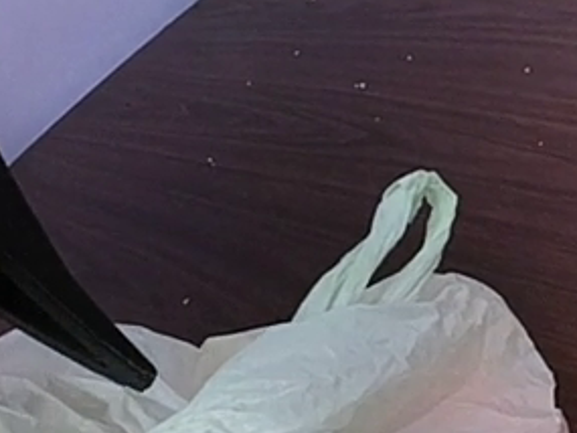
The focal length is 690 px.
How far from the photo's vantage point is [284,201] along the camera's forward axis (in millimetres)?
492

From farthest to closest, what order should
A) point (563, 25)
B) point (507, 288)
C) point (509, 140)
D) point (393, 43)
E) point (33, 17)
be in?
point (33, 17)
point (393, 43)
point (563, 25)
point (509, 140)
point (507, 288)

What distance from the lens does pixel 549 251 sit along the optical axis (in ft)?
1.205

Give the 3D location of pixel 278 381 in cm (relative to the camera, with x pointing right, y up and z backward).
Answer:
(-0.3, -4.5, -18.6)

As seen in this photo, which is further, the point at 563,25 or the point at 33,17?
the point at 33,17

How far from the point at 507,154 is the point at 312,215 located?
0.452ft

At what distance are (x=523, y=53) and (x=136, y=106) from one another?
0.393 m

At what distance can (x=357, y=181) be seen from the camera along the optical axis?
47.8 cm

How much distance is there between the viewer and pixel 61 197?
0.620 metres

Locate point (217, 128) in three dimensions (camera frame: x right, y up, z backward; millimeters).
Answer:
(-63, 77, -605)

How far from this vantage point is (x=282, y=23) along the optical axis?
71.3 cm

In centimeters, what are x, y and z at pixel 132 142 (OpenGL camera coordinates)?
(-15.0, 6.8, -64.6)

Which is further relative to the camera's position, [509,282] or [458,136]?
[458,136]

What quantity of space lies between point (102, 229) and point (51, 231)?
6.1cm

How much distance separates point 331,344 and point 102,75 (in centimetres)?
72.6

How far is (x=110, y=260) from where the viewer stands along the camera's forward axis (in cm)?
52.2

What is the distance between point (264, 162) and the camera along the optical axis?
0.538m

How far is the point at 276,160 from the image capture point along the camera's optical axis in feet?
1.746

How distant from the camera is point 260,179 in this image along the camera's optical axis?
1.720 feet

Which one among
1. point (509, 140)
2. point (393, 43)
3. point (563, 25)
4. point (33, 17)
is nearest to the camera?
point (509, 140)

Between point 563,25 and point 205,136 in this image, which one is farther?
point 205,136

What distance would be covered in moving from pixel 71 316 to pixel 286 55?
1.731ft

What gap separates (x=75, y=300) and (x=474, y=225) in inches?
11.46
